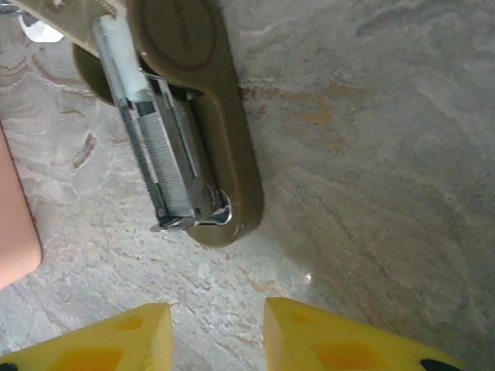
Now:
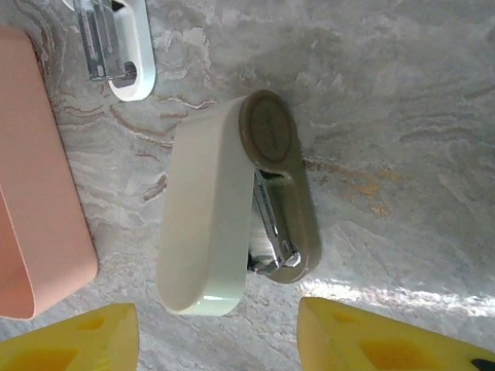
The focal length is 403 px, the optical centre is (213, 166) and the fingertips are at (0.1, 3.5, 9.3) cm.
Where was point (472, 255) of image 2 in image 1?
[468, 200]
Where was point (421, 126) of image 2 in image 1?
[385, 6]
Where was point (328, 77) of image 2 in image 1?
out of view
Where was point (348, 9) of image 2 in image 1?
out of view
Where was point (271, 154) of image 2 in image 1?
[180, 58]
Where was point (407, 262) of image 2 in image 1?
[374, 219]
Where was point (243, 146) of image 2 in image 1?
[133, 39]
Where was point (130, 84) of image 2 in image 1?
[39, 19]
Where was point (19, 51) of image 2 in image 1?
out of view
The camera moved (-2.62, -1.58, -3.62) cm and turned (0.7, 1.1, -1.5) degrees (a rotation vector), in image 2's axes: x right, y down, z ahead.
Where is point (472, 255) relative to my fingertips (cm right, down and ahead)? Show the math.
Match in image 1: (468, 200)
Lens distortion: small
Without the rotation = (468, 200) rotated by (-0.7, -1.1, 1.5) degrees = (457, 211)
Disparity in y = 211 − 255 = -44 px
Pixels from centre = 211 − 166 = 45 px
Depth = (focal length × move down − pixels from centre × move ahead) / disparity = (403 × (-1.58) − 45 × (-3.62)) / (-44) = (-636.74 − (-162.9)) / (-44) = -473.84 / (-44) = 10.8 cm
Right of the camera = (x − centre x) × depth / focal length = (472 − 213) × 10.8 / 403 = 6.9 cm
Down from the camera = (y − centre y) × depth / focal length = (255 − 166) × 10.8 / 403 = 2.4 cm
From the fingertips = (right, down, depth) − fingertips = (6.9, 2.4, 10.8) − (0.1, 3.5, 9.3) = (6.8, -1.1, 1.5) cm
If I closed now, would that point be between the fingertips? no
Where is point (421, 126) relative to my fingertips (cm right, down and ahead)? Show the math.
Match in image 1: (385, 6)
Lens distortion: small
Without the rotation = (385, 6) rotated by (-0.7, -1.1, 1.5) degrees = (379, 17)
Disparity in y = 17 − 126 = -109 px
Pixels from centre = 17 − 166 = -149 px
Depth = (focal length × move down − pixels from centre × move ahead) / disparity = (403 × (-1.58) − (-149) × (-3.62)) / (-109) = (-636.74 − 539.38) / (-109) = -1176.12 / (-109) = 10.8 cm
Right of the camera = (x − centre x) × depth / focal length = (421 − 213) × 10.8 / 403 = 5.6 cm
Down from the camera = (y − centre y) × depth / focal length = (126 − 166) × 10.8 / 403 = -1.1 cm
From the fingertips = (right, down, depth) − fingertips = (5.6, -1.1, 10.8) − (0.1, 3.5, 9.3) = (5.5, -4.6, 1.5) cm
If I closed now, would that point be between the fingertips? no
